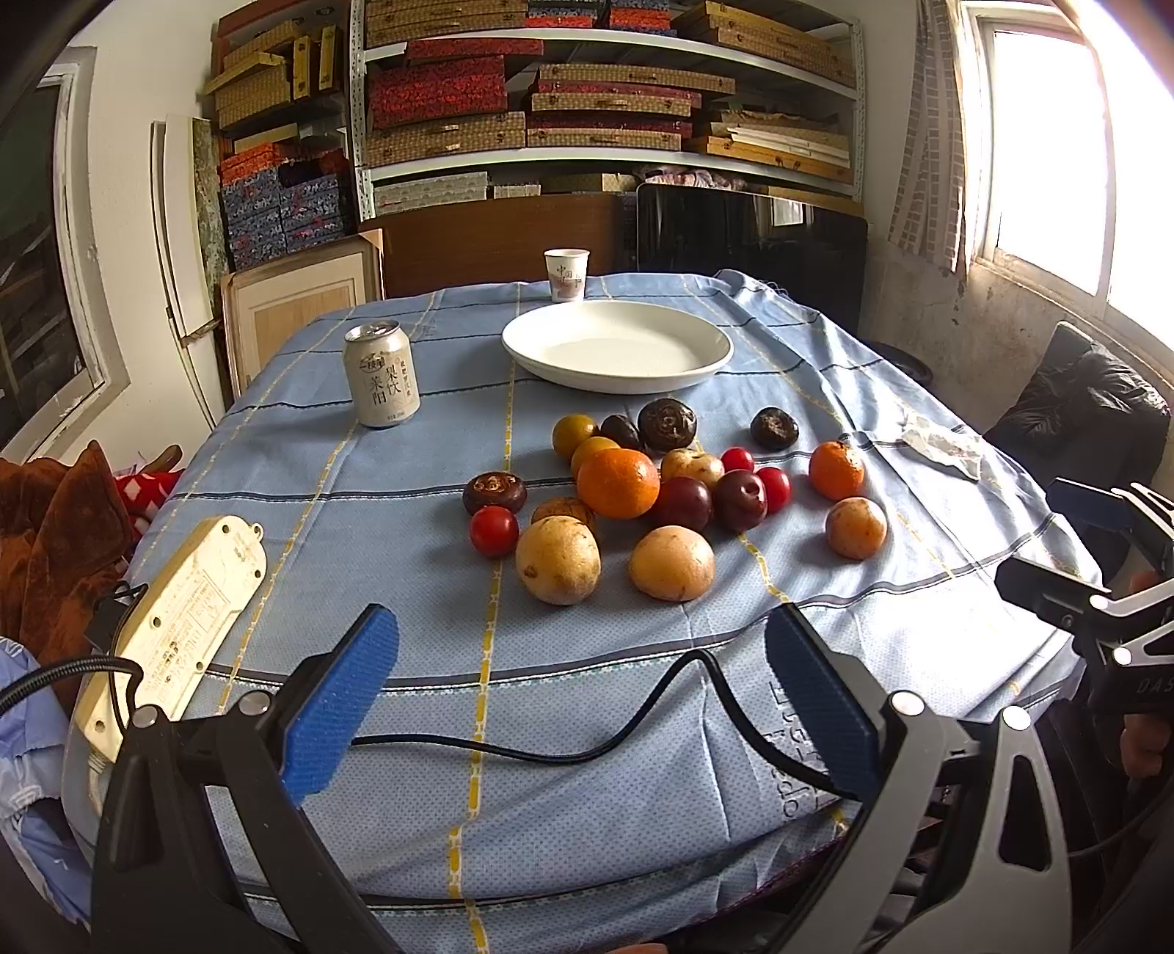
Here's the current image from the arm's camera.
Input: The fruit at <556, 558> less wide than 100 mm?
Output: yes
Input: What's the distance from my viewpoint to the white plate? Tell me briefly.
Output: It's about 524 mm away.
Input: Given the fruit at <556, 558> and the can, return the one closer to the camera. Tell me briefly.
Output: Should be the fruit.
